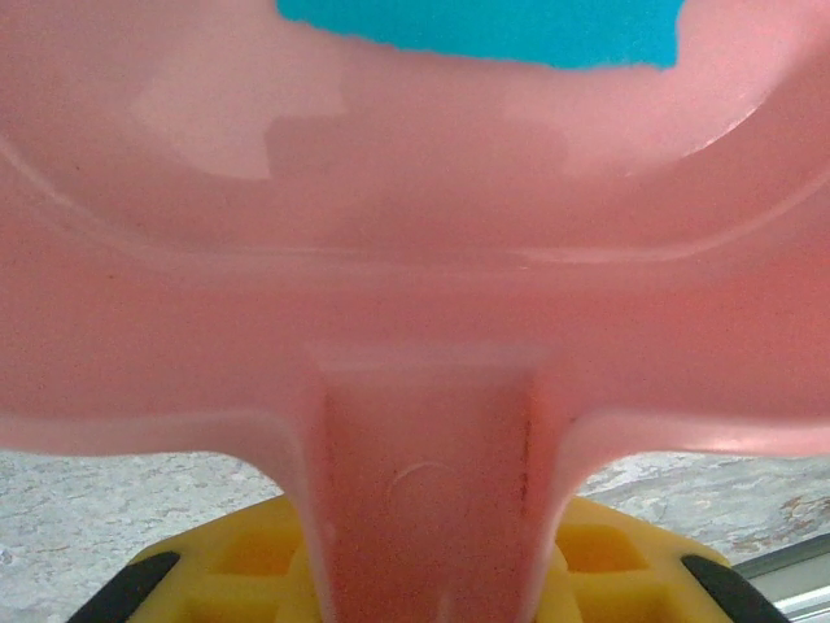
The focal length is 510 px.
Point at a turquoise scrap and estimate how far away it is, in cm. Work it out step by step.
Location: (558, 33)
Edge pixels: (340, 34), (676, 34)
Apparent size = 676 - 340 = 336 px
True size: about 4.5 cm
Distance from the camera = focal length * true size / apparent size = 510 * 4.5 / 336 = 6.8 cm
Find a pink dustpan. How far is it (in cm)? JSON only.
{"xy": [428, 286], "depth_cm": 6.7}
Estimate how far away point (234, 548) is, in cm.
6.7
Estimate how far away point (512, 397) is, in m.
0.05
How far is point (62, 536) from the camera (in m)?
0.14
